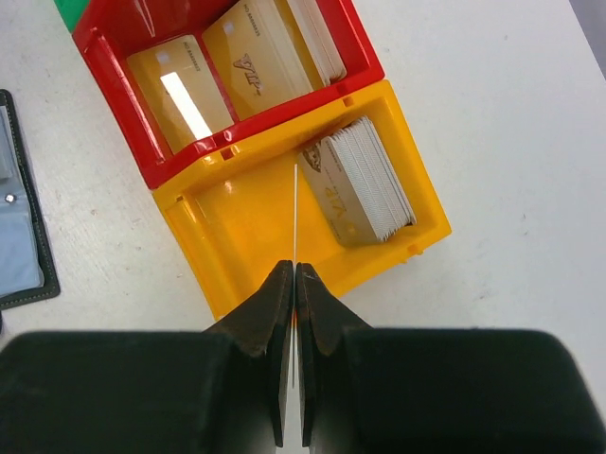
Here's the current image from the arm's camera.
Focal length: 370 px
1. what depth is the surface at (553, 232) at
15.1 inches
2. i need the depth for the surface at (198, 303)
11.9 inches
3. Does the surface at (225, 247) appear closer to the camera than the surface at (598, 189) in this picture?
yes
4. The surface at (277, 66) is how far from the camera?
11.0 inches
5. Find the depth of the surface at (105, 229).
11.3 inches
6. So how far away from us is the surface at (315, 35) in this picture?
10.7 inches
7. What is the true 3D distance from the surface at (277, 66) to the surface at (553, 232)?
12.8 inches
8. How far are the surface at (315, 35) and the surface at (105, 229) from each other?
8.5 inches
